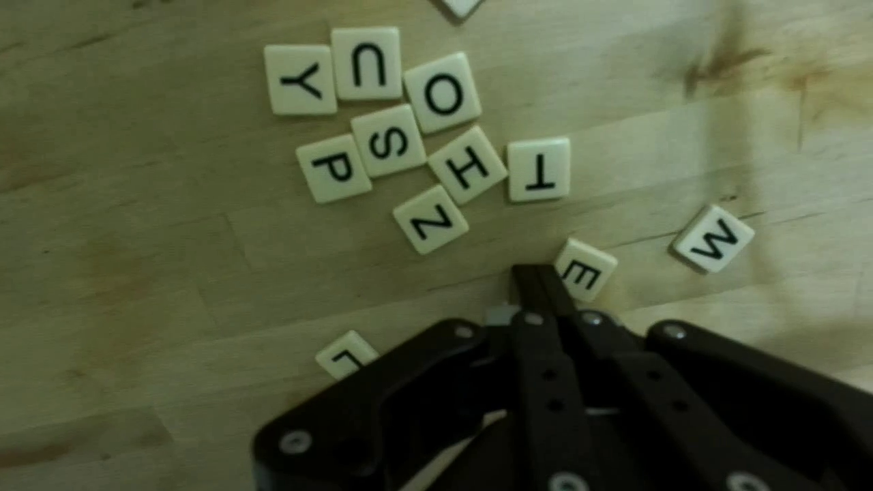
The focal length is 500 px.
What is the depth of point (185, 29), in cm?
13.9
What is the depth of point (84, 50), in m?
0.142
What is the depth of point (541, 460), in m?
0.073
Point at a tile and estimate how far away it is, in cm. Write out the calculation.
Location: (440, 86)
Opposite edges: (432, 62), (453, 126)
Size in the image = √((453 − 432)² + (126 − 62)²) = 67 px
Physical size ≈ 1.9 cm
Depth = focal length × physical size ÷ size in the image = 500 × 1.9 ÷ 67 = 14.2 cm
